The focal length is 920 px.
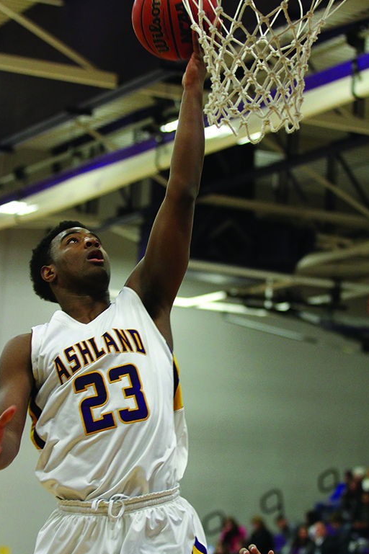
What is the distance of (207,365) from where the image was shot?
54.0ft

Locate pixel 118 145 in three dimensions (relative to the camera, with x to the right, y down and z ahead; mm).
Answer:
(-969, -1927, 13485)

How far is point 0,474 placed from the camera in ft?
45.8

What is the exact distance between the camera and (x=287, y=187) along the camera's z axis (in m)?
14.2

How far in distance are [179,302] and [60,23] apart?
7.51 metres

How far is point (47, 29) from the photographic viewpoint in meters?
9.18

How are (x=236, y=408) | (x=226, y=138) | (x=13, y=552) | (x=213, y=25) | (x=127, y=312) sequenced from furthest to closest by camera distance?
(x=236, y=408) → (x=13, y=552) → (x=226, y=138) → (x=213, y=25) → (x=127, y=312)

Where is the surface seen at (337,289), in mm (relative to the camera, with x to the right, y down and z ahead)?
(2455, 196, 14722)

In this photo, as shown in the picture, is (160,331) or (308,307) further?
(308,307)

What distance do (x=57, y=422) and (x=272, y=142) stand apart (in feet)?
28.0

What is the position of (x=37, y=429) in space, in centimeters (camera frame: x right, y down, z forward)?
(-46, 48, 292)

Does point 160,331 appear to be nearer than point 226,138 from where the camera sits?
Yes

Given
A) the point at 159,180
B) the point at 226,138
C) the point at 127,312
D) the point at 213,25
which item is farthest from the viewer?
the point at 159,180

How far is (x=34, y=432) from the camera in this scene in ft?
9.68

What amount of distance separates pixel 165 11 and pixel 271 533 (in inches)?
552

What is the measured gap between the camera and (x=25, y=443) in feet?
44.7

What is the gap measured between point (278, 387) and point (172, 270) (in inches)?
585

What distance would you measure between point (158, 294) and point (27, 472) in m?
11.6

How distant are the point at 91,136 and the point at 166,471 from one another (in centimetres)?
1044

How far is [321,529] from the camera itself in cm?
1484

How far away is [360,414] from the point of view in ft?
61.6

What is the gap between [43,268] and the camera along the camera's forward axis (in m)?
3.24

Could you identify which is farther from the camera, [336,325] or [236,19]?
[336,325]
